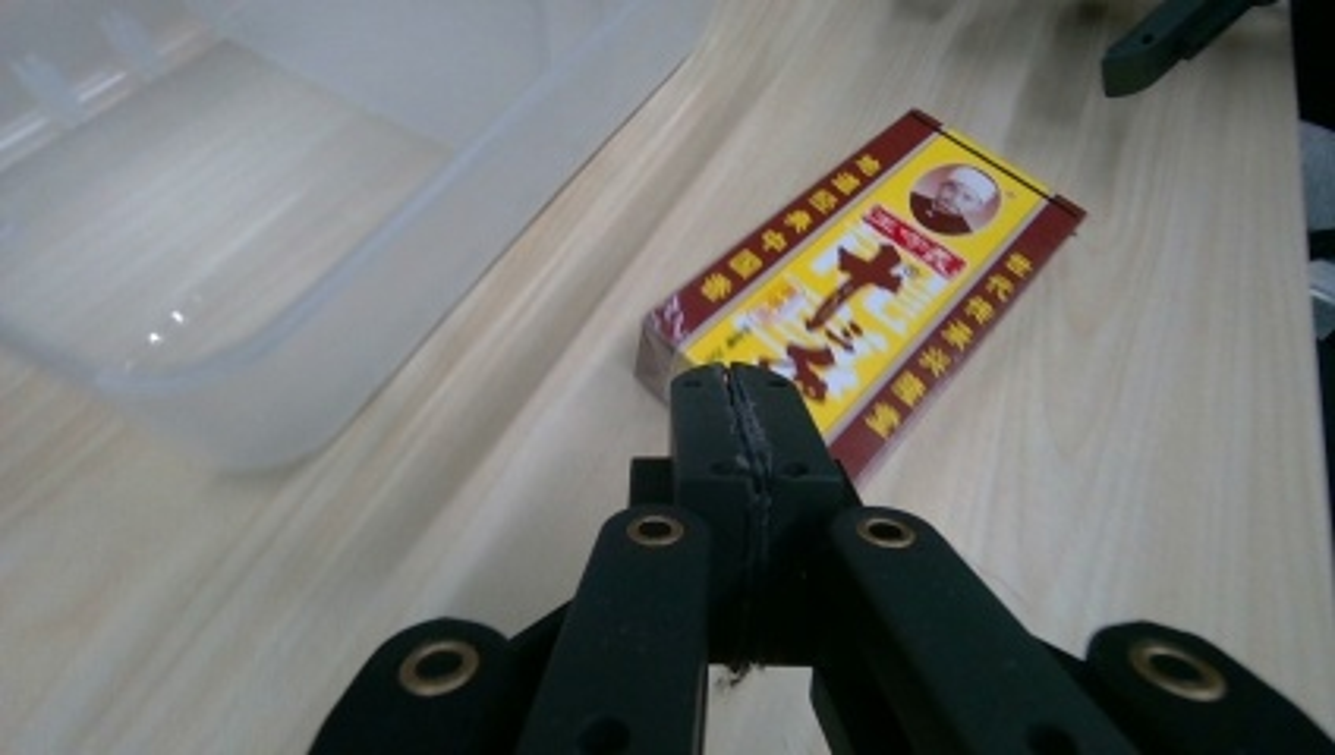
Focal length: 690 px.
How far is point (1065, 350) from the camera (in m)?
0.194
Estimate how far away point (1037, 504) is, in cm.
16.7
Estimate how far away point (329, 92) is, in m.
0.208
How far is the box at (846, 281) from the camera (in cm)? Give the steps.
Real size ≈ 5.7 cm
Opposite edges: (774, 218), (951, 374)
Apparent size = √((951 − 774)² + (374 − 218)²) = 236 px
Distance from the camera = focal length × real size / apparent size = 690 × 5.7 / 236 = 16.7 cm
